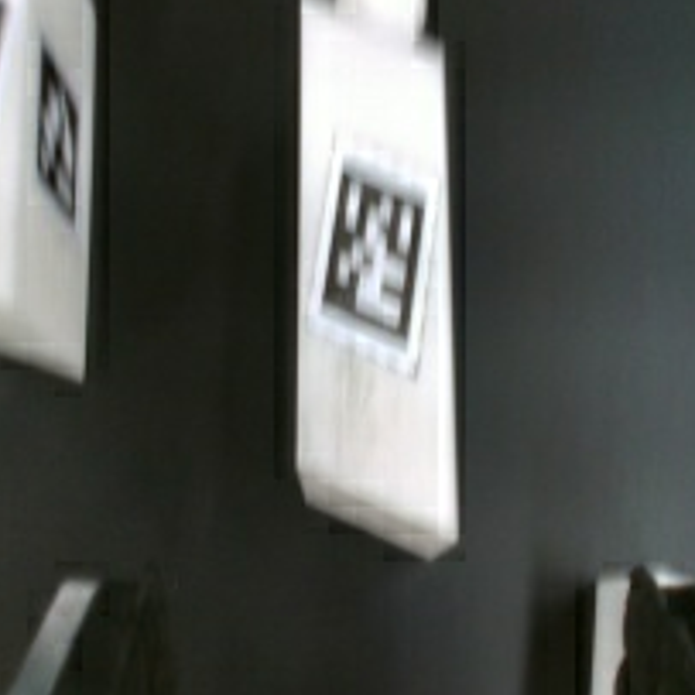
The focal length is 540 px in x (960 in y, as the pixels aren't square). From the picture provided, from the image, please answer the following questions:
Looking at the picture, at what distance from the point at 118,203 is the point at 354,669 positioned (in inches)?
3.93

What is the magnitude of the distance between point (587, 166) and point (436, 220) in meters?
0.070

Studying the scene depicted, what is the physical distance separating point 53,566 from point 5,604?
0.50 inches

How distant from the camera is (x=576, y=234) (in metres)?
0.161

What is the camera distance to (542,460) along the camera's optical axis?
0.496 ft

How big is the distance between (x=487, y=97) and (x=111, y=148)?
0.373ft

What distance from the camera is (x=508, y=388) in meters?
0.154

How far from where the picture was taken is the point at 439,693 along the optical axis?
14.1 cm

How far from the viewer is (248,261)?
15.7cm

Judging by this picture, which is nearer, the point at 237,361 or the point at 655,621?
the point at 655,621

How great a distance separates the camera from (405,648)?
14.3 centimetres

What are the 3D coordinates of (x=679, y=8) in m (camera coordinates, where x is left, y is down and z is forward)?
(-0.108, -0.062, 0.173)

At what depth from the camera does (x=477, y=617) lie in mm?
145

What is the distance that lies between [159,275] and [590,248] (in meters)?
0.127

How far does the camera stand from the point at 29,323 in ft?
0.415

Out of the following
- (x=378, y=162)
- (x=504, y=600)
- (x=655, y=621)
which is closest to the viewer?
(x=655, y=621)

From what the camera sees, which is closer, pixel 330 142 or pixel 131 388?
pixel 330 142

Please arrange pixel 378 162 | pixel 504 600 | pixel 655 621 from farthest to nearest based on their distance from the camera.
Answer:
pixel 504 600 → pixel 378 162 → pixel 655 621

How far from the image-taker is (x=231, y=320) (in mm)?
155

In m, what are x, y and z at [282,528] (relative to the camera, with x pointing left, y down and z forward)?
(0.018, 0.028, 0.147)

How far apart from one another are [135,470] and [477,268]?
0.102 m

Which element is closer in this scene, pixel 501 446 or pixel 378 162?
pixel 378 162

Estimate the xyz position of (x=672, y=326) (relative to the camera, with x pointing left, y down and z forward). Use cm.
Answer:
(-9.6, -0.3, 15.8)
